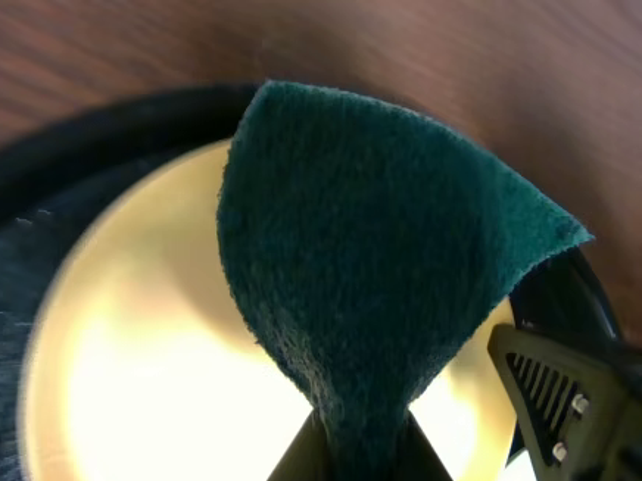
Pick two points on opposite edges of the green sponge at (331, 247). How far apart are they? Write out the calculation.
Actual size ≈ 4.8 cm
Endpoints: (229, 161), (455, 351)
Apparent size = sqrt((455 - 229)^2 + (351 - 161)^2) = 295 px
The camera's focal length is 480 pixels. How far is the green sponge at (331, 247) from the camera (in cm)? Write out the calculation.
Depth = focal length * actual size / apparent size = 480 * 4.8 / 295 = 7.8 cm
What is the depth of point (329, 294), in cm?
7.5
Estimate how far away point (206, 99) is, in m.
0.174
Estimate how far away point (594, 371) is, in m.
0.143
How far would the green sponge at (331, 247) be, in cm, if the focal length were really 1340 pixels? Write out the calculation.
Depth = focal length * actual size / apparent size = 1340 * 4.8 / 295 = 21.8 cm
